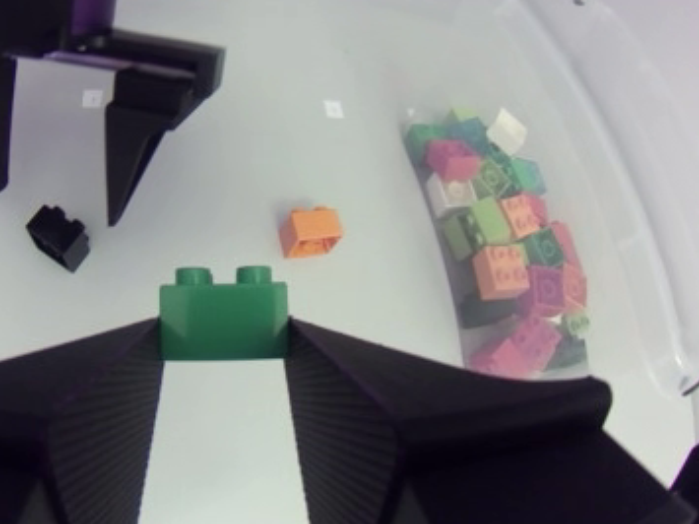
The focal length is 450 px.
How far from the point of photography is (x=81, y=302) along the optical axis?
0.23m

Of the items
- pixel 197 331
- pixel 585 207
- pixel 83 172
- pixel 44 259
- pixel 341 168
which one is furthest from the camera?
pixel 341 168

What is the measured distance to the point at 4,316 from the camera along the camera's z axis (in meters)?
0.21

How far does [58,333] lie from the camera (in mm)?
219

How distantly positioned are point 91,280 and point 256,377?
11.7 centimetres

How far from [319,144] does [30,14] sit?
250 mm

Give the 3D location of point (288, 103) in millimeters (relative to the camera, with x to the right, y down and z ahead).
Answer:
(-47, -130, 350)

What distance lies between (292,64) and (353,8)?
14.0 cm

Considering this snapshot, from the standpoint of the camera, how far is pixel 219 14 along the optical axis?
0.37 m

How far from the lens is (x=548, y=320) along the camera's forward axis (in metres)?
0.23

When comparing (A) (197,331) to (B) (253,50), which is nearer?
(A) (197,331)

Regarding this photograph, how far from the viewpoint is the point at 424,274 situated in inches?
13.12

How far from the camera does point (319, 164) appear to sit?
13.24 inches

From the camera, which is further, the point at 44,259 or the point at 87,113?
the point at 87,113

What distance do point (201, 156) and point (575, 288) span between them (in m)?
0.26

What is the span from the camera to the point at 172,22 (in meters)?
0.34

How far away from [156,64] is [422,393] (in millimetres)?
166

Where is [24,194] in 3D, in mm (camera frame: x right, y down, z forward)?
(-213, -42, 238)

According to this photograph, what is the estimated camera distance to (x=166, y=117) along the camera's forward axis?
16.8 cm

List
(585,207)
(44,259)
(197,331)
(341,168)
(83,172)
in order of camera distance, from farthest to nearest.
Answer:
(341,168)
(83,172)
(44,259)
(585,207)
(197,331)

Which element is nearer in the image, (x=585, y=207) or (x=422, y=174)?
(x=585, y=207)

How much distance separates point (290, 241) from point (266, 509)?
0.17 m

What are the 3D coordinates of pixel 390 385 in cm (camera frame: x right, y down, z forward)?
(0.7, 1.8, 6.3)
